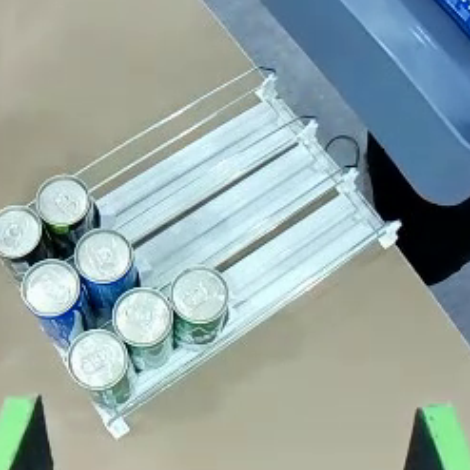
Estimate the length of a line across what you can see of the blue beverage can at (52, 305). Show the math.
Real span: about 4.6 cm
Edge pixels: (36, 316), (81, 287)
Span in the image = sqrt((81 - 36)^2 + (316 - 287)^2) = 54 px
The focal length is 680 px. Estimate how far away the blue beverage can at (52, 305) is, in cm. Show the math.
Depth = focal length * real span / span in the image = 680 * 4.6 / 54 = 57.9 cm
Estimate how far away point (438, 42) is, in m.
0.570
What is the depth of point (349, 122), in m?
1.855
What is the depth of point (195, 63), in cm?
83.3
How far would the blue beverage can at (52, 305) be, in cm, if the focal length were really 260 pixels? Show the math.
Depth = focal length * real span / span in the image = 260 * 4.6 / 54 = 22.1 cm
